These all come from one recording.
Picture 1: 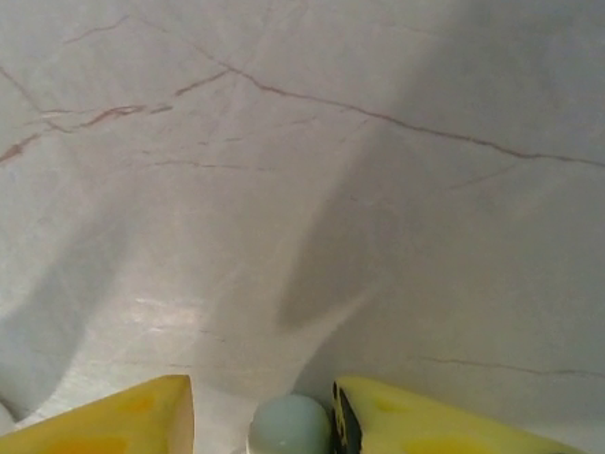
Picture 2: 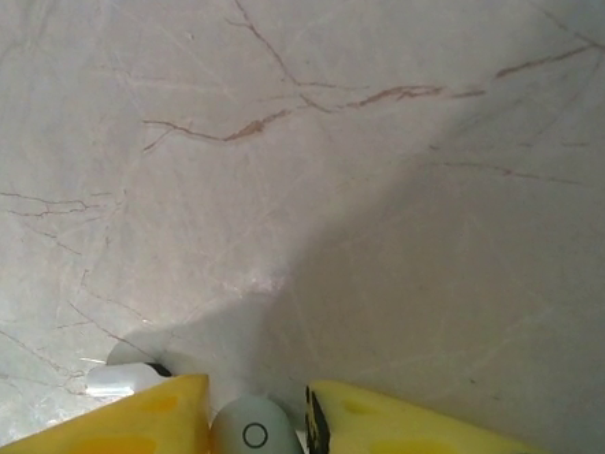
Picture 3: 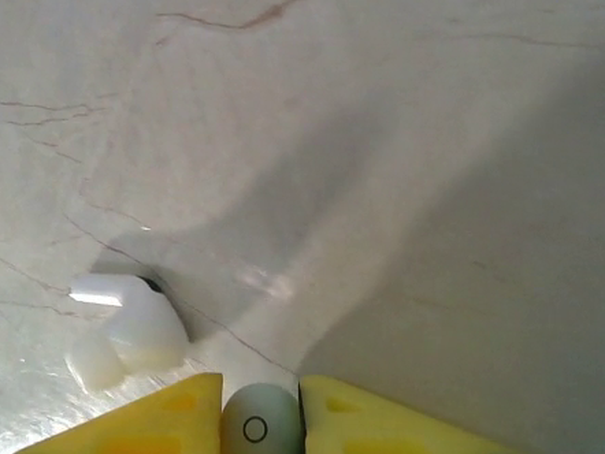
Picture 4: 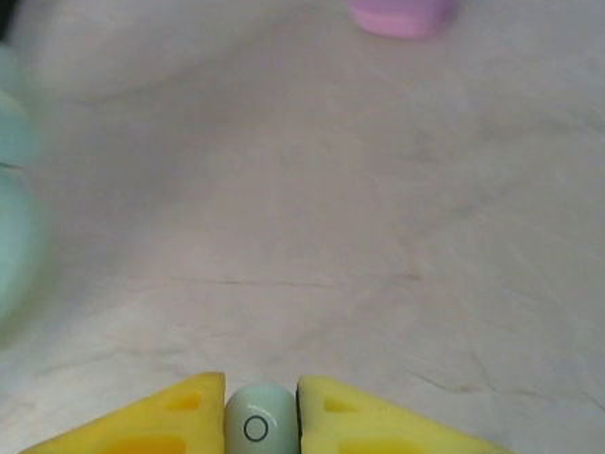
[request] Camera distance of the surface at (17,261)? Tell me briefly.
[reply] Looks like 8.9 cm.
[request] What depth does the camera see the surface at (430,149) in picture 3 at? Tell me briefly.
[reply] It's 7.8 cm away.
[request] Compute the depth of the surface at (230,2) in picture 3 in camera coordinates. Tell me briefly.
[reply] It's about 8.6 cm away.
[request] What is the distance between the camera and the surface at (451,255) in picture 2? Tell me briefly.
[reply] About 7.5 cm from the camera.
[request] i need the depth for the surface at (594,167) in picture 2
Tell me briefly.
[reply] 6.4 cm or so.
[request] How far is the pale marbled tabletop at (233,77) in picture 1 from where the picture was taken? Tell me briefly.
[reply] 8.2 cm, roughly.
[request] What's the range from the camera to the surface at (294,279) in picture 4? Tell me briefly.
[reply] It's roughly 28.4 cm from the lens.
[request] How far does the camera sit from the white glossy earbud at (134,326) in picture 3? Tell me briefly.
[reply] Estimated at 10.0 cm.
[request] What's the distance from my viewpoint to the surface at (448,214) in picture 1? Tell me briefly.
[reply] Close to 8.1 cm.
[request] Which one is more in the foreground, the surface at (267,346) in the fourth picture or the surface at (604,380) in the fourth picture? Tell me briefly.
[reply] Should be the surface at (604,380) in the fourth picture.
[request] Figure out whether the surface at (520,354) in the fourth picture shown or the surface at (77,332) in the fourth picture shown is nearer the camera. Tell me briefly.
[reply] Going with the surface at (520,354) in the fourth picture shown.
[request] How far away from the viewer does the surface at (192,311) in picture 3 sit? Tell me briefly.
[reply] Roughly 10.7 cm from the viewpoint.
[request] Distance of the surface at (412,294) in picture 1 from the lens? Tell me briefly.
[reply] 8.6 cm.
